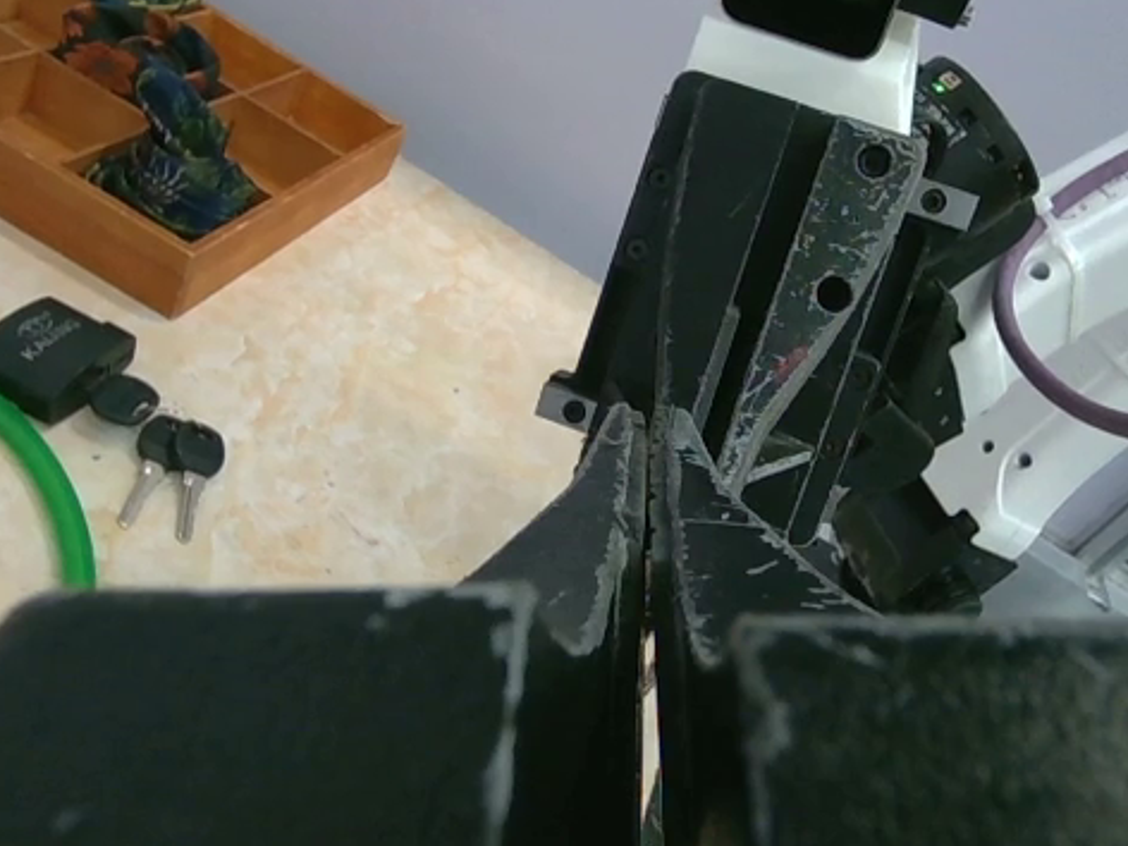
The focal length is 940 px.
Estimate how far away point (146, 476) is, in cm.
43.1
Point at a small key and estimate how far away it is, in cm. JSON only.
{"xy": [154, 440], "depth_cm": 44.2}
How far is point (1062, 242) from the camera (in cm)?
35.6
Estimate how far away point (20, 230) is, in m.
0.510
